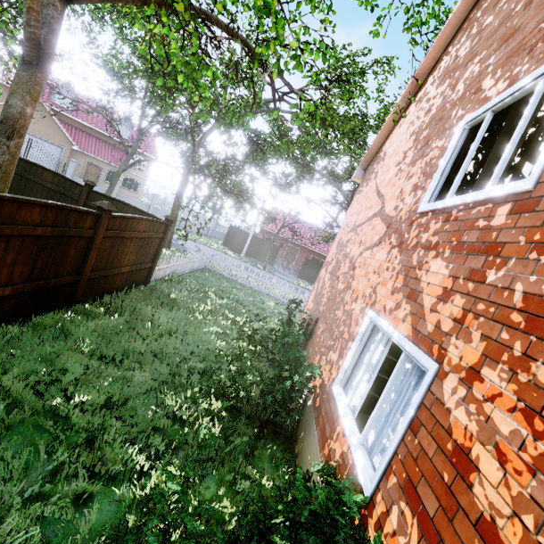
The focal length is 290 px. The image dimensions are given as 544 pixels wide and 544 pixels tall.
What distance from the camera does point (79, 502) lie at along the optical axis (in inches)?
118

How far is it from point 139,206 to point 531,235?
31.6 metres

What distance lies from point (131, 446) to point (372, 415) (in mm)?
3091

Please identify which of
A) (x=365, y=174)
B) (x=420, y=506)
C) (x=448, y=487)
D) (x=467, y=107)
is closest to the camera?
(x=448, y=487)

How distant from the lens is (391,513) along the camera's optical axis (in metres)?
2.30

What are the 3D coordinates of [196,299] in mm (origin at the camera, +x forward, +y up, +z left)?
(9869, -927, 2598)

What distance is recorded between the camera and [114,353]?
5447 millimetres

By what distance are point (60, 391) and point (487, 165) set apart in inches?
287

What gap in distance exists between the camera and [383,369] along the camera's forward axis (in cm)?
596

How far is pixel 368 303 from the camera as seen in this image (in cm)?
464

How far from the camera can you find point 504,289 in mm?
2122

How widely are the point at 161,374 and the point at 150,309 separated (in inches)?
119

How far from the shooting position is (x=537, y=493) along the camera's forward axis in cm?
142

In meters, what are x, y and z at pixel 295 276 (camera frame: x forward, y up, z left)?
(31.99, -0.51, -2.65)

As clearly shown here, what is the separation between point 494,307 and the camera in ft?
7.03

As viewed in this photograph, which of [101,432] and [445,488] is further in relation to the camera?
[101,432]

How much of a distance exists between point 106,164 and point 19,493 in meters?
37.1

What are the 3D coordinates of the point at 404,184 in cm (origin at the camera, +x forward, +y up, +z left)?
(543, 169, -254)

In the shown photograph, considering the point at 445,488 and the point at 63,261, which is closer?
the point at 445,488

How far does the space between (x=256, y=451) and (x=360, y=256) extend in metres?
4.24

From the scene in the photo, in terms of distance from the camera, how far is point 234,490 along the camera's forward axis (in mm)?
3875

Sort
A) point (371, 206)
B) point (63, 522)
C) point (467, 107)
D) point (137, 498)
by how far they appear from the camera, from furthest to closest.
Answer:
point (371, 206) > point (467, 107) > point (137, 498) > point (63, 522)
